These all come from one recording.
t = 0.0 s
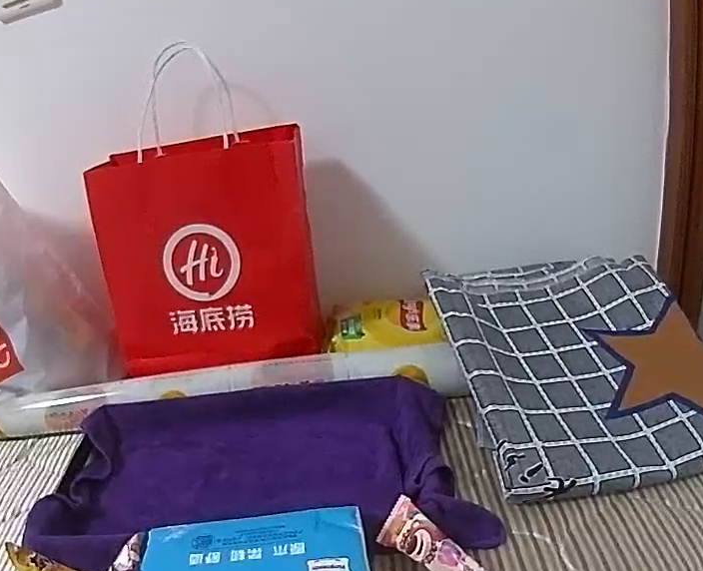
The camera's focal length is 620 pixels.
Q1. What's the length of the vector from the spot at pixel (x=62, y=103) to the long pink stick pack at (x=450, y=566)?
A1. about 0.676 meters

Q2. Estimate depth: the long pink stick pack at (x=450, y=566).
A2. about 0.372 meters

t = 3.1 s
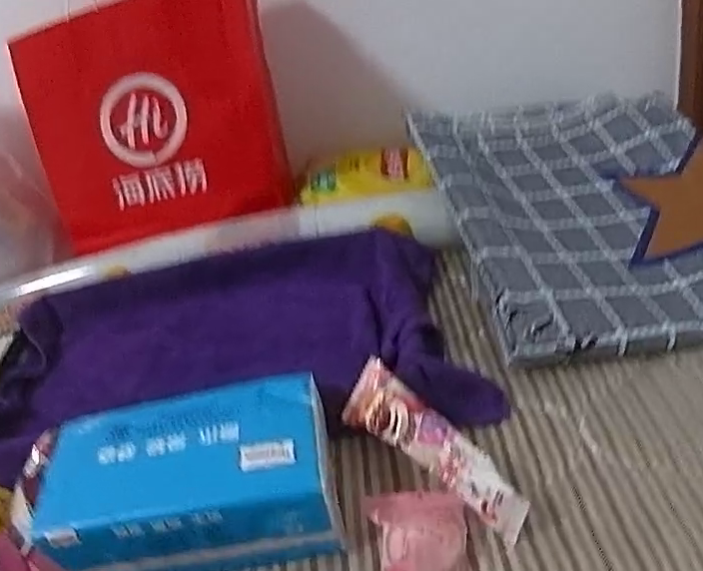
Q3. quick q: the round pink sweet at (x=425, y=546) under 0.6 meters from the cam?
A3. yes

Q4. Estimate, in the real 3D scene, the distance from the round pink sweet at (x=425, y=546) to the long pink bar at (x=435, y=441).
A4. about 0.056 meters

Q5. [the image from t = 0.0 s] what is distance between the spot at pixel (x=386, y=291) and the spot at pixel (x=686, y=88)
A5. about 0.460 meters

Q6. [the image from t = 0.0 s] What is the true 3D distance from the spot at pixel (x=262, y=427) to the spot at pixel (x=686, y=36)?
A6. about 0.667 meters

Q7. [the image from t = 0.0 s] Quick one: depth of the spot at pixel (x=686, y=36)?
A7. about 0.633 meters

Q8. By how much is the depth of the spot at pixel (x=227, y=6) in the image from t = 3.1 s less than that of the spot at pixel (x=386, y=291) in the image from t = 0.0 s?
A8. 0.304 meters

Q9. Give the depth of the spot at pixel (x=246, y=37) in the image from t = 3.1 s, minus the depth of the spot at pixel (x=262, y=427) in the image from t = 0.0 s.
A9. -0.107 meters

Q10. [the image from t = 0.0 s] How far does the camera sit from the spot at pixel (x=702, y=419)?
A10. about 0.489 meters

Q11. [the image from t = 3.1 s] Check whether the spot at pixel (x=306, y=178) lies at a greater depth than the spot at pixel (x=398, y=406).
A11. yes

